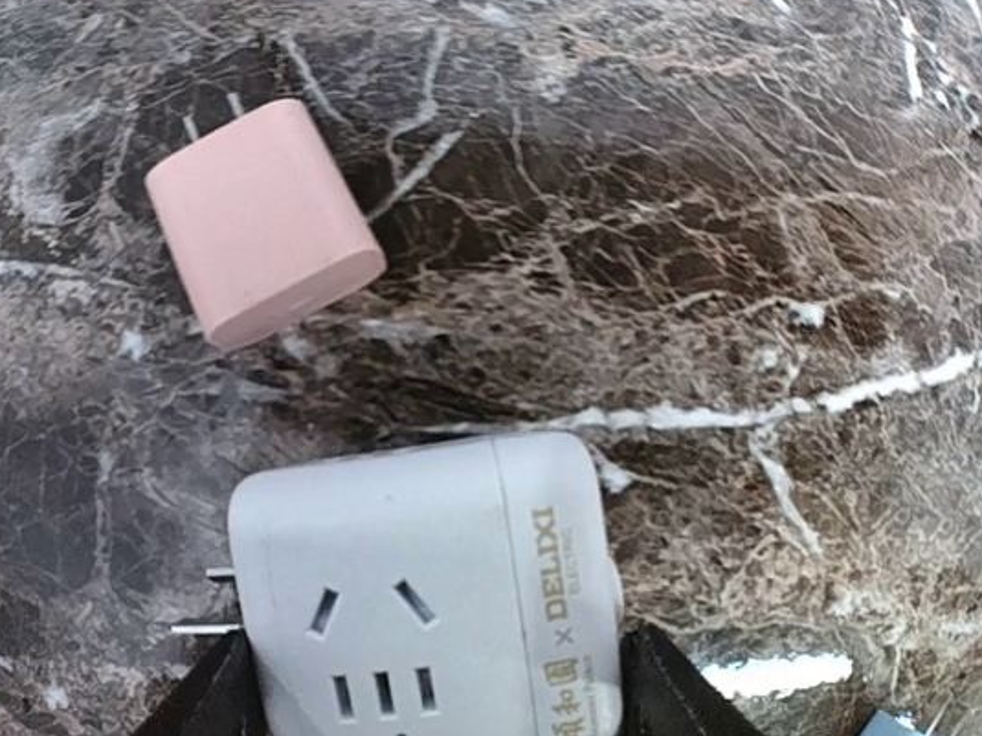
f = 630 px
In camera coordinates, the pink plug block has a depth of 12.7 cm.
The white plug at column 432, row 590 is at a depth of 8.6 cm.
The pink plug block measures 4.1 cm across.
